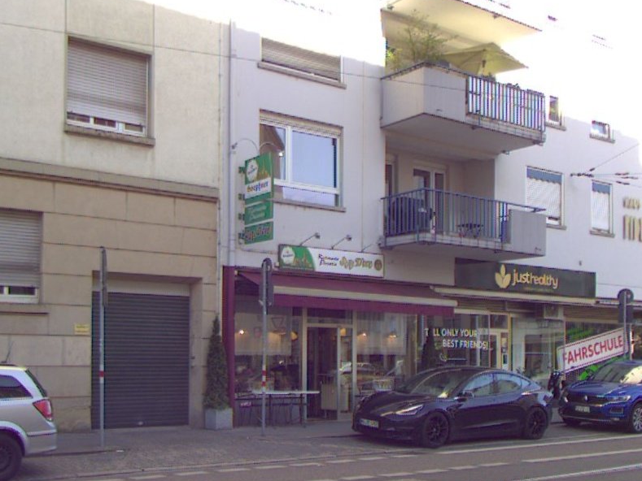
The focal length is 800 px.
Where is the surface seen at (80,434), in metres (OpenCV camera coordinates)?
(-4.15, 3.19, 13.26)

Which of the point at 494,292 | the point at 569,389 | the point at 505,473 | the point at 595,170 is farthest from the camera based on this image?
the point at 595,170

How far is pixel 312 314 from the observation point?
2040 cm

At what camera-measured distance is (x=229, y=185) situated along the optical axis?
16958 mm

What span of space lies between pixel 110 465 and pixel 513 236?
1259 centimetres

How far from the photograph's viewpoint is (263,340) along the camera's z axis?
18.1 m

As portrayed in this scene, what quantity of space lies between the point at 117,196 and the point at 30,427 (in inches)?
242

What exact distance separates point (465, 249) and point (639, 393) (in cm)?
538

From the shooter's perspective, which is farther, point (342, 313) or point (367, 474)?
point (342, 313)

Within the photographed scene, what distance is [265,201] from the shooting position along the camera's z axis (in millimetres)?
16259

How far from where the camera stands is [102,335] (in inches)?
599

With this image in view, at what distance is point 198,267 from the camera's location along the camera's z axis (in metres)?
16.3

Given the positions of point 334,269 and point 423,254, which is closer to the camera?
point 334,269

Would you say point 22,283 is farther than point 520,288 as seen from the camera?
No

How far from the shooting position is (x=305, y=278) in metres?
17.7

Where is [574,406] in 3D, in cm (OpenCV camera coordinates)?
(575, 366, 1852)

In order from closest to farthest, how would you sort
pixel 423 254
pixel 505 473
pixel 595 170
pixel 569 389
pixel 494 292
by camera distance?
1. pixel 505 473
2. pixel 569 389
3. pixel 423 254
4. pixel 494 292
5. pixel 595 170

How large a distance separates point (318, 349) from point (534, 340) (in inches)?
289

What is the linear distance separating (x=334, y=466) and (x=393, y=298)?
8.02m

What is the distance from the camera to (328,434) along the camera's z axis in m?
14.9

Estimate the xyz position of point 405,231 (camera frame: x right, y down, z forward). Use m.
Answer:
(1.88, -0.15, 18.61)

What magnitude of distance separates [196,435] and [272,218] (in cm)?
553

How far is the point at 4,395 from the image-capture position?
9.96 meters
